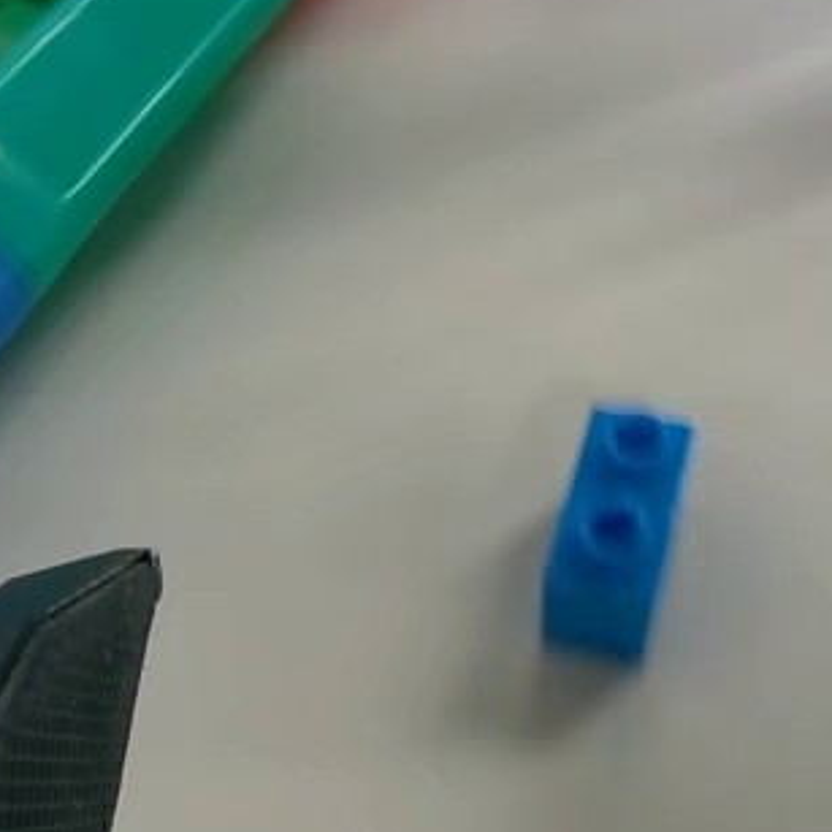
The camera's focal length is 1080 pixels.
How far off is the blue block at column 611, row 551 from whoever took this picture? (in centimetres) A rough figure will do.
15 cm.

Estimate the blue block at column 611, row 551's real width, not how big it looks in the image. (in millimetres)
16 mm.

